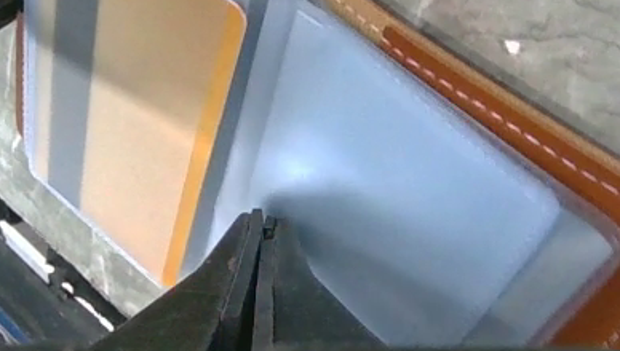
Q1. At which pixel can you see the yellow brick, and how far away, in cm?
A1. Can't see any yellow brick

